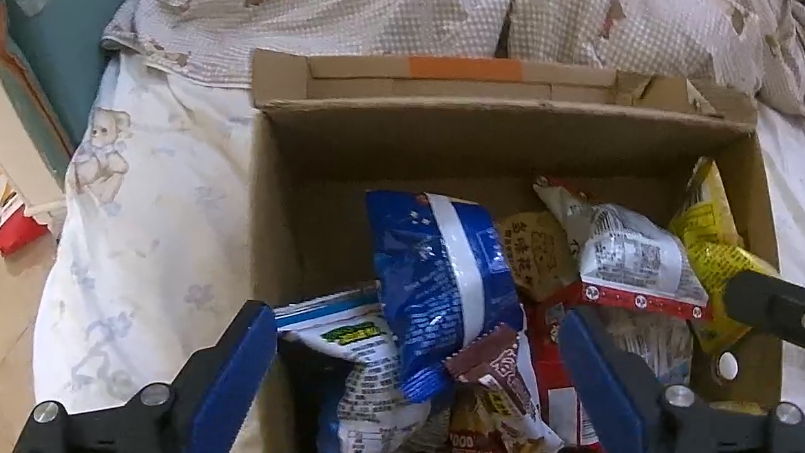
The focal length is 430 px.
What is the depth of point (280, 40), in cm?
47.7
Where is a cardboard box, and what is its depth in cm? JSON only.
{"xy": [342, 125], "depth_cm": 18.6}
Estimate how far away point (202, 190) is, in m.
0.34
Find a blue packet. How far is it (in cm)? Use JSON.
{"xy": [441, 268], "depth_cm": 17.1}
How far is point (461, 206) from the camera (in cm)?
19.3
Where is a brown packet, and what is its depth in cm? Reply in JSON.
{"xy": [483, 364], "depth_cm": 15.8}
